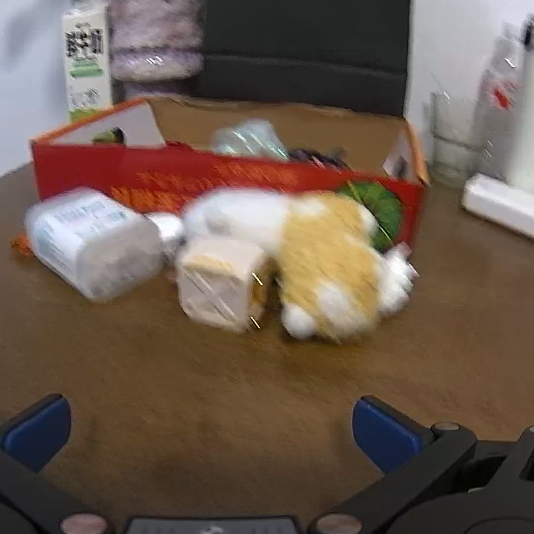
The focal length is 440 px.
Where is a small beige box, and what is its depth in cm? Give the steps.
Position in the image: (223, 276)
Edges: (177, 274), (266, 291)
Size in pixels = √((266 - 177)² + (291 - 274)²) = 91 px
True size ≈ 5.1 cm
Distance from the camera = focal length × true size / size in pixels = 440 × 5.1 / 91 = 24.7 cm
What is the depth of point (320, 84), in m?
0.46
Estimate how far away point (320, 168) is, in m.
0.28
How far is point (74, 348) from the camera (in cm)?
23.9
